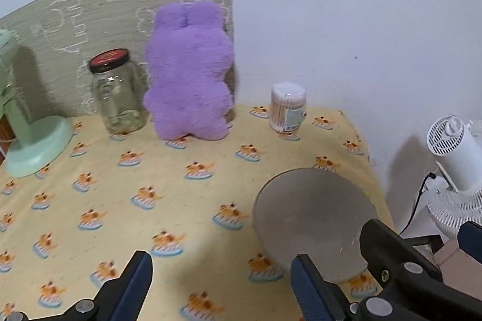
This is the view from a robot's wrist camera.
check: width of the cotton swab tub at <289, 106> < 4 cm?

no

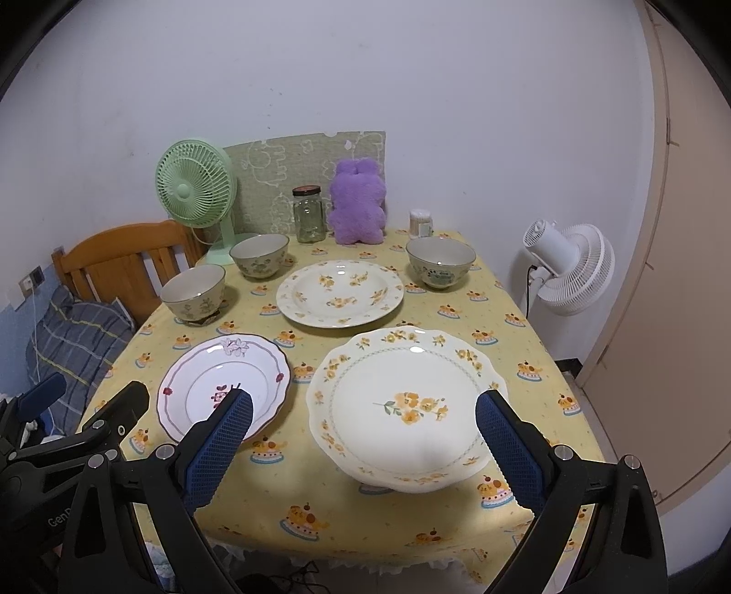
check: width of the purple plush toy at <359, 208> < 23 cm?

yes

